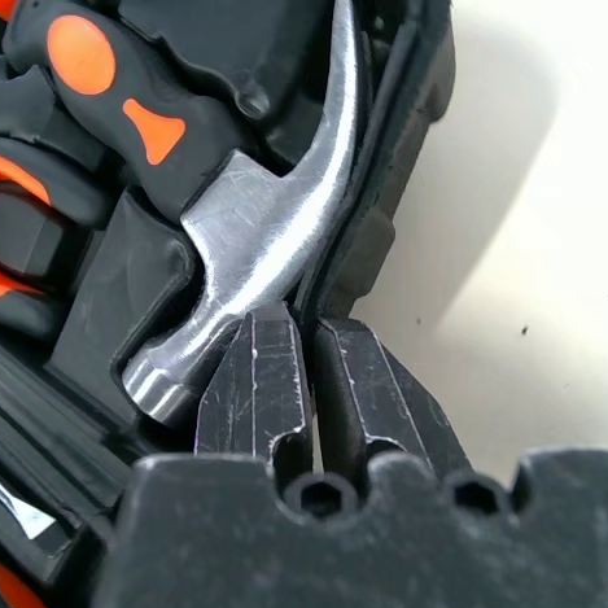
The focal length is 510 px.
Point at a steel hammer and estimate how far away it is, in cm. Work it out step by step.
Pixel: (245, 246)
Endpoints: (134, 400), (360, 85)
Size in the image = sqrt((360 - 134)**2 + (400 - 85)**2) = 388 px
Real size ~ 8.5 cm
Distance = focal length * real size / size in the image = 510 * 8.5 / 388 = 11.2 cm
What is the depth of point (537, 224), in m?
0.121
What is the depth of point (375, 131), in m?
0.099
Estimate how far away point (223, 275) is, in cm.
11.1
